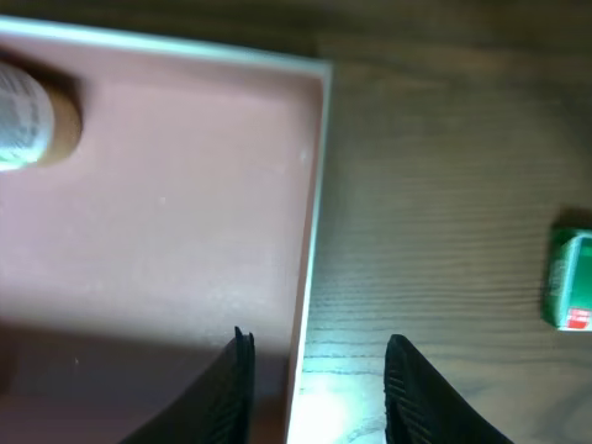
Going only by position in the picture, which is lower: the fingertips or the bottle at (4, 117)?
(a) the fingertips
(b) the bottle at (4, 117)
(a)
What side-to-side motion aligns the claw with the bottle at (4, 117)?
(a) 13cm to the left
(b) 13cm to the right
(a)
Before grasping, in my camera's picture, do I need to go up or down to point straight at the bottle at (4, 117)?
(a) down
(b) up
(b)
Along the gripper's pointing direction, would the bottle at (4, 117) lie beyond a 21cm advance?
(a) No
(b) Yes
(a)
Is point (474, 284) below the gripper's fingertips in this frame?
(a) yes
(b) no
(b)
